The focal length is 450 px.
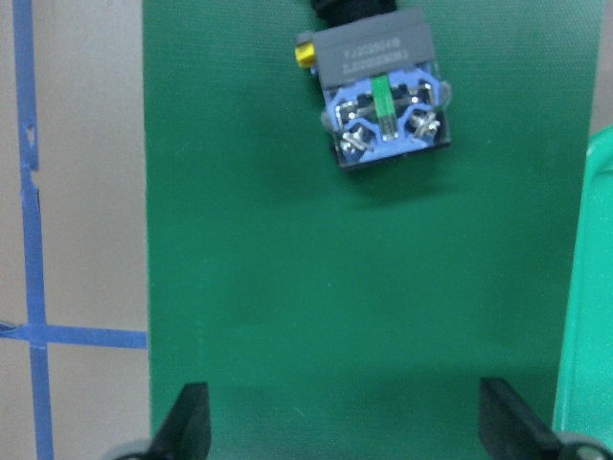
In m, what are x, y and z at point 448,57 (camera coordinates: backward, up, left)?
(-0.148, 0.057, -0.046)

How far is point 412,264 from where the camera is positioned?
158 millimetres

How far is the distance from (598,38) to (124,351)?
25.2 centimetres

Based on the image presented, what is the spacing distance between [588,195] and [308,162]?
0.150 meters

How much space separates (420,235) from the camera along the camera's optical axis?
0.512 feet

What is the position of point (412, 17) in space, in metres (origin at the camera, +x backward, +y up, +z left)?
(-0.136, 0.065, -0.032)

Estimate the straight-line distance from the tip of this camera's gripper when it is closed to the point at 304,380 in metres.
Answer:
0.015

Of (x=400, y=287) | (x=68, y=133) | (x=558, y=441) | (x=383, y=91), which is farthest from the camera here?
(x=68, y=133)

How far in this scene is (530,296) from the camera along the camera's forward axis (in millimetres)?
156

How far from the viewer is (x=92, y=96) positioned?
0.223m

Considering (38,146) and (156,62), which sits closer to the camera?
(156,62)

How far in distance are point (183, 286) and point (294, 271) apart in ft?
0.135

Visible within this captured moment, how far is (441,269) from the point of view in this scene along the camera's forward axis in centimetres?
15.7

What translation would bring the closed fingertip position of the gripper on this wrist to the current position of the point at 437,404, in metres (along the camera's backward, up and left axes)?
(-0.005, -0.007, -0.036)

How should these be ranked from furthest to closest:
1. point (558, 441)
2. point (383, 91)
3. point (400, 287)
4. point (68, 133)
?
1. point (68, 133)
2. point (400, 287)
3. point (383, 91)
4. point (558, 441)

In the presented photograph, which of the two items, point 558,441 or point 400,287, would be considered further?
point 400,287

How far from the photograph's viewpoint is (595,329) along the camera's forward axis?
22.6 cm

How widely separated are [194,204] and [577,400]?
0.218 metres

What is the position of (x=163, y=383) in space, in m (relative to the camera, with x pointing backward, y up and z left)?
(-0.169, -0.058, 0.055)

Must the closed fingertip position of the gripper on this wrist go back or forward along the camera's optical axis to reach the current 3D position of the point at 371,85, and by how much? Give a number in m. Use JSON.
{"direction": "back", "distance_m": 0.021}

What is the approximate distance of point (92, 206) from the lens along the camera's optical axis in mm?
231

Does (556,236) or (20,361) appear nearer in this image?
(556,236)

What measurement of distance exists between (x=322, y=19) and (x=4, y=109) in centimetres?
17.9

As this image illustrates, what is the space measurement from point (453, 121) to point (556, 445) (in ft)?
0.327

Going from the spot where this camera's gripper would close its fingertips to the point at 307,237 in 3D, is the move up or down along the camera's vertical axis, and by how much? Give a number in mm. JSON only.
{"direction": "up", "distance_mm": 55}

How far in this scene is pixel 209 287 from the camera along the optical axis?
163 millimetres

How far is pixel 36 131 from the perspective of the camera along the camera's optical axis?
22.7 cm
